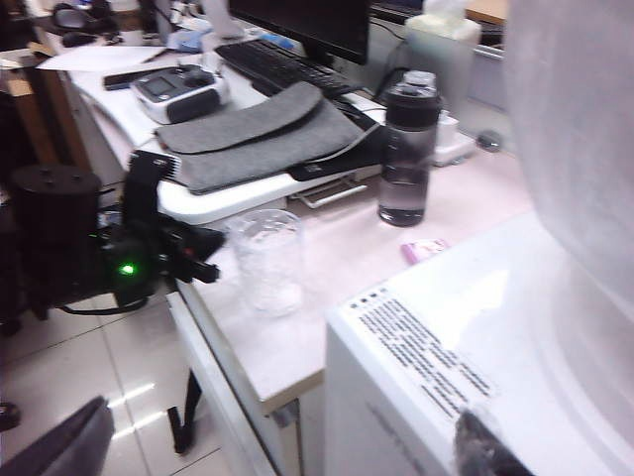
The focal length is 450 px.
distance, fingertips to the plastic mug at (275, 283) (inches):
15.5
